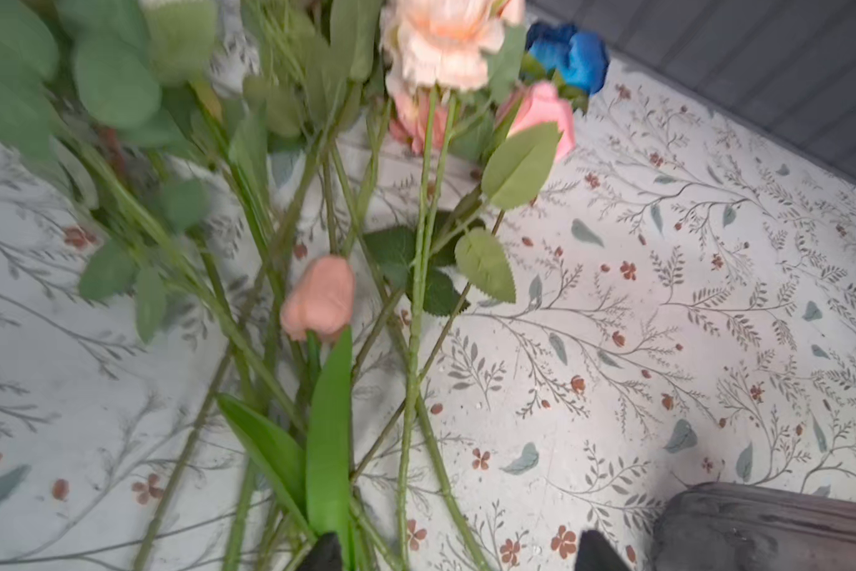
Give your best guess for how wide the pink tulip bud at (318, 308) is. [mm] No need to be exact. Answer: 30 millimeters
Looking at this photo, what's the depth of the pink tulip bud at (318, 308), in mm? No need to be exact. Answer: 203 millimeters
